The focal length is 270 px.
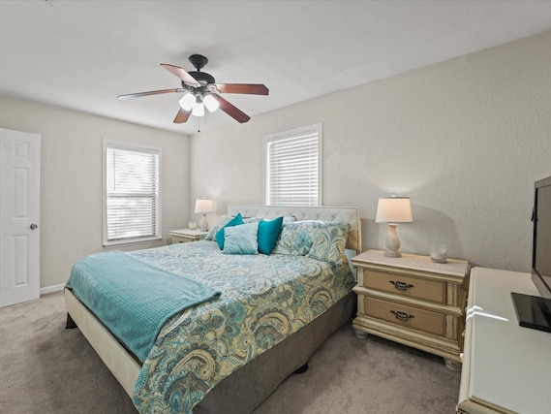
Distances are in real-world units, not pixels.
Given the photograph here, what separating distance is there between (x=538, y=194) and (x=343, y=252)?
1.48 metres

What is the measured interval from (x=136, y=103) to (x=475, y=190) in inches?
155

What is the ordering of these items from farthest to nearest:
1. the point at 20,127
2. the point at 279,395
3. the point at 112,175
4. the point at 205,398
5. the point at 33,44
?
the point at 112,175 → the point at 20,127 → the point at 33,44 → the point at 279,395 → the point at 205,398

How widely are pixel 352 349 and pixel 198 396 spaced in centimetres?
150

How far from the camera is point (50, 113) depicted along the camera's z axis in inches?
137

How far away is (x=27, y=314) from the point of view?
285 cm

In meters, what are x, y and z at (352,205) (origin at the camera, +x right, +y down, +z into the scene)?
(0.89, -0.02, 3.16)

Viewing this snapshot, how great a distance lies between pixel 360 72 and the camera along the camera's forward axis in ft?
9.07

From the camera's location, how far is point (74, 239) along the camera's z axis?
3729 millimetres

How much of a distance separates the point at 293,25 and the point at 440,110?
161cm

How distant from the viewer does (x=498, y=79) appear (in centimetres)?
236

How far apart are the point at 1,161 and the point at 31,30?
1.92m

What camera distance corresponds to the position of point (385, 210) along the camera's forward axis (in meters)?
2.57

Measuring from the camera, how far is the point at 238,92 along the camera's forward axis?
2.29 meters

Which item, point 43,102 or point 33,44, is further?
point 43,102

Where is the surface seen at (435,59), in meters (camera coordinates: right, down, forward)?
(1.48, -1.37, 2.56)

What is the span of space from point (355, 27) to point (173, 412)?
2.68 metres

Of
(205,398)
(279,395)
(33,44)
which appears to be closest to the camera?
(205,398)

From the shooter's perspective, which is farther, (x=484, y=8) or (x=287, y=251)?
(x=287, y=251)

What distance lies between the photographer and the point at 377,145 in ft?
9.76

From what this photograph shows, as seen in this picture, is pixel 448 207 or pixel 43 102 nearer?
pixel 448 207

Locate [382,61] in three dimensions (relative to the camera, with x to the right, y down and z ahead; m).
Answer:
(1.01, -1.37, 2.57)

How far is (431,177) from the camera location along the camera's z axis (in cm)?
267
